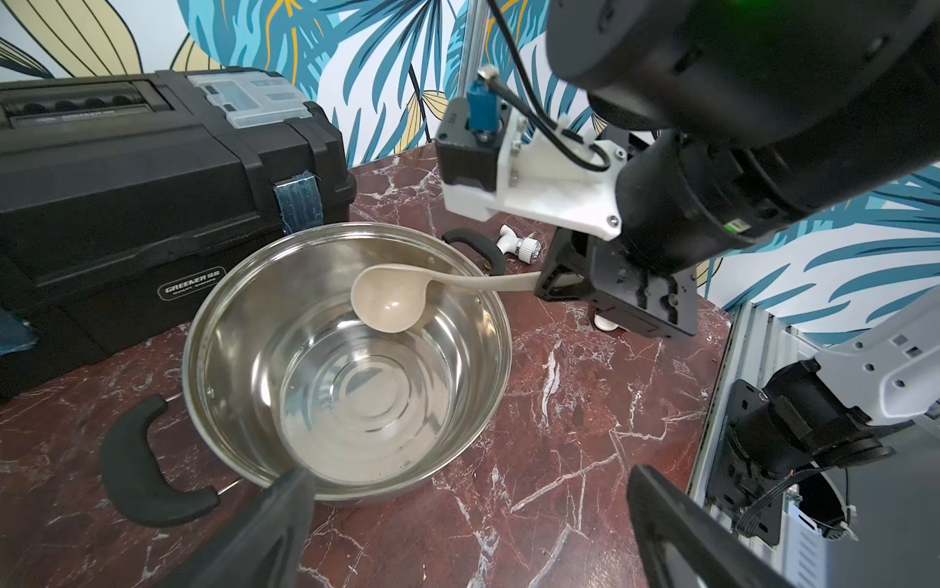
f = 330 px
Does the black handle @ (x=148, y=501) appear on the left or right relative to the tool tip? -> Left.
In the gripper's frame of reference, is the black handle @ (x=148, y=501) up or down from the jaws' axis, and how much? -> 8.7 centimetres down.
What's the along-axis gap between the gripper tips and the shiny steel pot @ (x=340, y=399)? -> 20.9 centimetres.
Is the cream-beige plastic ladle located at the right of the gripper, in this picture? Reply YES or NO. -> NO.
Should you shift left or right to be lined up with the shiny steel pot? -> Left.
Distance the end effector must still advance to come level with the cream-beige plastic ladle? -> 28.0 centimetres.
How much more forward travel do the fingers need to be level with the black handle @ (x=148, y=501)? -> 4.9 centimetres.
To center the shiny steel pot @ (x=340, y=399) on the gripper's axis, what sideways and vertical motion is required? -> 14.0 centimetres to the left; 17.1 centimetres down.
